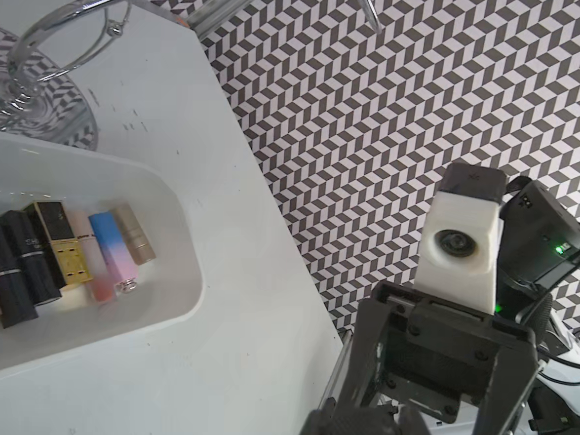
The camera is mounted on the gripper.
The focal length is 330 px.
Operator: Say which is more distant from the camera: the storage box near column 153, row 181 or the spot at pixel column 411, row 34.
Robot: That would be the spot at pixel column 411, row 34.
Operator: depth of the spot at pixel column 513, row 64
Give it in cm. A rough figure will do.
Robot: The camera is 58 cm from the spot at pixel column 513, row 64.
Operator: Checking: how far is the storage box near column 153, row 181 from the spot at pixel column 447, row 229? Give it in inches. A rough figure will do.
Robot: Just about 14 in.
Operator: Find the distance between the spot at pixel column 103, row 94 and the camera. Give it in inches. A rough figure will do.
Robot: The spot at pixel column 103, row 94 sits about 19 in away.
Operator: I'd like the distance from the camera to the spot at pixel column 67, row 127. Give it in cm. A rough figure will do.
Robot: Looks like 41 cm.
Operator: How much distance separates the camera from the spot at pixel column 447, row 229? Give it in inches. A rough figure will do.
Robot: Depth: 6 in.
